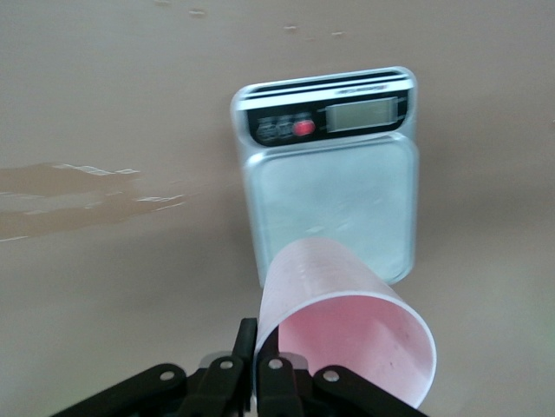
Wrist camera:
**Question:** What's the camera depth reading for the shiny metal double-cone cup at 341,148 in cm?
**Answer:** shiny metal double-cone cup not visible

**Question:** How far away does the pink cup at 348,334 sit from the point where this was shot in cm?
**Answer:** 19.1

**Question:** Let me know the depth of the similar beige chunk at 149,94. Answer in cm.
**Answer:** not in the image

